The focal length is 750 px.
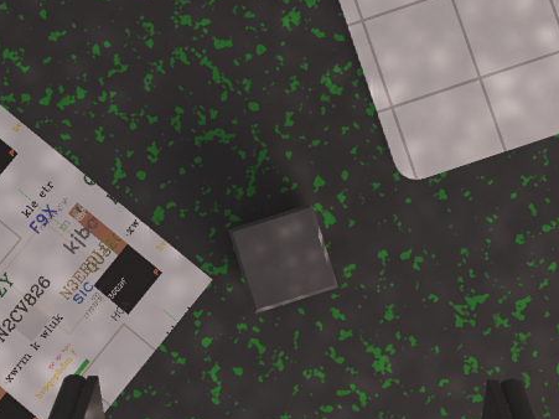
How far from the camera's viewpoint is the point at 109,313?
0.30m

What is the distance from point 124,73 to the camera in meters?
0.30

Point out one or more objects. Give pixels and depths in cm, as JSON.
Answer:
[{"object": "block", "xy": [283, 258], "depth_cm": 26.8}]

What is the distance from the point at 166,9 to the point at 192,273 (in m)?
0.11

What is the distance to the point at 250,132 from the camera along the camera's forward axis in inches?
11.83

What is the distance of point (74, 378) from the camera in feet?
0.46

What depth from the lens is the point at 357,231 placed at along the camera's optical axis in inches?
11.78

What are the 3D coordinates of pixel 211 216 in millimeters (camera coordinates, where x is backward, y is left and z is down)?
(-300, 27, 3)

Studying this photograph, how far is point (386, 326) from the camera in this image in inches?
11.76

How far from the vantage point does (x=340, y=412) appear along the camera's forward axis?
29.9 cm

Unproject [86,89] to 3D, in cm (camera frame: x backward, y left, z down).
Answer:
(-30.2, 7.9, -4.9)

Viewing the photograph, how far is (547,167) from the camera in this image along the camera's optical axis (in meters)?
0.30
